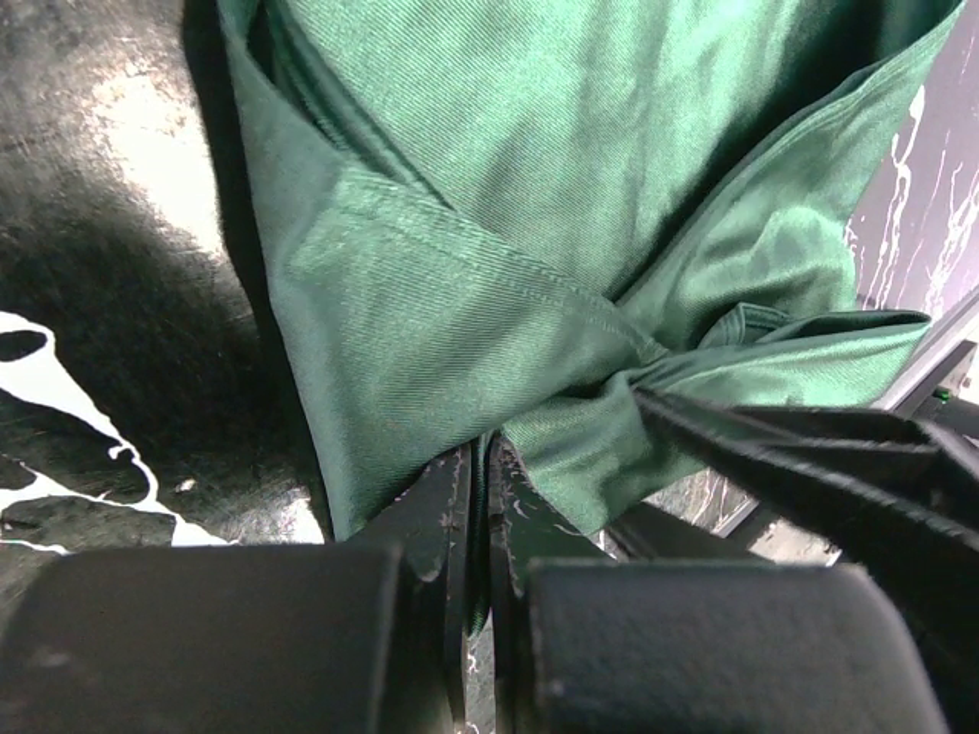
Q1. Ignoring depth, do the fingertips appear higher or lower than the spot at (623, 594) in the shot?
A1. Higher.

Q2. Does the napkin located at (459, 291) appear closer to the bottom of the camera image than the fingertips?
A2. No.

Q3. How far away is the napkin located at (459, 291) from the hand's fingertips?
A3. 4.2 centimetres.

